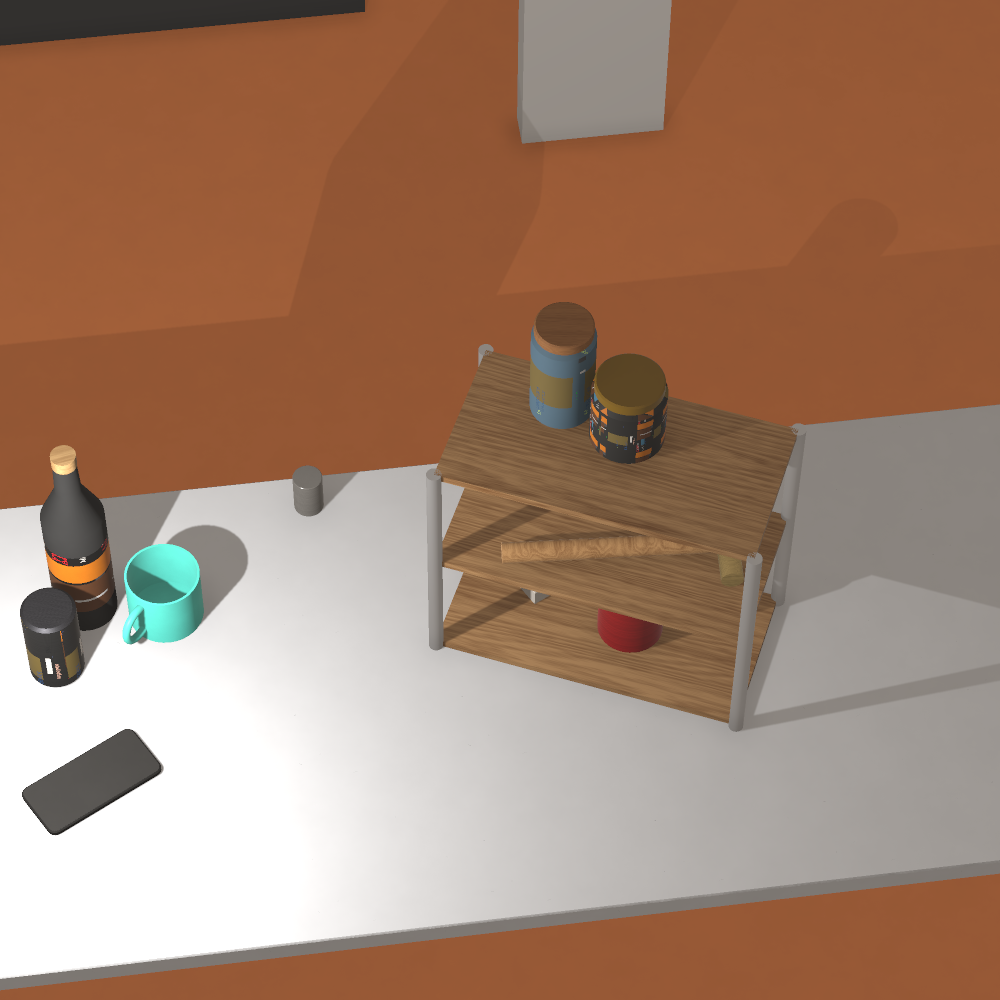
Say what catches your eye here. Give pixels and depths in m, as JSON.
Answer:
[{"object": "cylinder", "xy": [308, 490], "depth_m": 4.230}, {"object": "mug", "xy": [162, 594], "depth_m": 4.197}]

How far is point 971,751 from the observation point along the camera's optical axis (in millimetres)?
4074

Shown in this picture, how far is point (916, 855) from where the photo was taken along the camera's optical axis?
3988 mm

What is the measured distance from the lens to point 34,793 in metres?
4.021

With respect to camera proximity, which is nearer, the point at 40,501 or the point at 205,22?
the point at 40,501

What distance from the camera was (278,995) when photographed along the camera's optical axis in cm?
486.0

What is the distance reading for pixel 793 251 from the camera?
5.693 meters

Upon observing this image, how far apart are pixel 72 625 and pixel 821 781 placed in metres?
0.901

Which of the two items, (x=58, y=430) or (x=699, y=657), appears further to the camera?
(x=58, y=430)

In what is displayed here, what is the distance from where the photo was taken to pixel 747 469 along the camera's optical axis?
3893 mm

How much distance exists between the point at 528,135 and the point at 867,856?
2.131 metres

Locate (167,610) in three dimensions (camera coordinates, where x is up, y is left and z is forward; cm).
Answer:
(-13.2, 39.7, 410.6)

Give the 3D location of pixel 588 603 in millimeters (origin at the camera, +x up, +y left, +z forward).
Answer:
(-120, -103, 3990)

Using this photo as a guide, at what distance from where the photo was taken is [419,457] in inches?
213.86

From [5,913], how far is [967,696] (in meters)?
1.167

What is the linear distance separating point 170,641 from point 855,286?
6.105 feet

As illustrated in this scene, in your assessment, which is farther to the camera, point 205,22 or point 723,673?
point 205,22

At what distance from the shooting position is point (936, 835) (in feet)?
13.138
